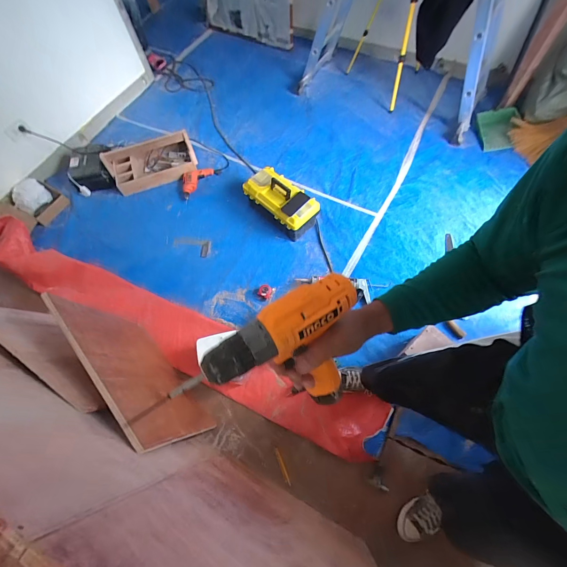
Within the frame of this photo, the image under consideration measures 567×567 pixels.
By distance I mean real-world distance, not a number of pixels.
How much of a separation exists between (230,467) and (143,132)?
2073 millimetres

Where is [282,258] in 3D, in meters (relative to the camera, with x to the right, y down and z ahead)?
(-0.006, -0.134, 1.557)

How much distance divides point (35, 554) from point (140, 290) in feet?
3.98

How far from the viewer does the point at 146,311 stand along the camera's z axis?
1398mm

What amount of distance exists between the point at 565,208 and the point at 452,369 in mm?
466

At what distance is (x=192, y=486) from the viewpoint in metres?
0.72

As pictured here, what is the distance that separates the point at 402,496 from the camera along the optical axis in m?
1.09

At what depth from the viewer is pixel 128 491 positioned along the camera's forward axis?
0.55 meters

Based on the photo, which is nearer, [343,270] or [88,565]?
[88,565]

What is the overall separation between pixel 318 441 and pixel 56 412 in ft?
2.92

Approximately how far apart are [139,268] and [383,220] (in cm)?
134.5

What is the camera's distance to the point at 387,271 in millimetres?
1442

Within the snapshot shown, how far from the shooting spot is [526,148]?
1618mm

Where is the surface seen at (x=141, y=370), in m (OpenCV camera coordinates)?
(-0.519, 0.319, 1.071)

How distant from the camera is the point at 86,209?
1.64 meters

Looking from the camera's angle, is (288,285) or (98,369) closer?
(98,369)

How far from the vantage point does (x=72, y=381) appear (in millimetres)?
862

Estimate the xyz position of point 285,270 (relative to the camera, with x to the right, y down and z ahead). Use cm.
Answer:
(0.8, -6.7, 151.1)

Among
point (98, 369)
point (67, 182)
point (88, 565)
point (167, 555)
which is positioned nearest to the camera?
point (88, 565)

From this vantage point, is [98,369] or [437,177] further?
[437,177]

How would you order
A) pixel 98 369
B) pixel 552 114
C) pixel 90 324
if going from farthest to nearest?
pixel 552 114
pixel 90 324
pixel 98 369

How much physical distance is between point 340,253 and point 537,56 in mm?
1401

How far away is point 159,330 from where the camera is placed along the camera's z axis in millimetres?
1373
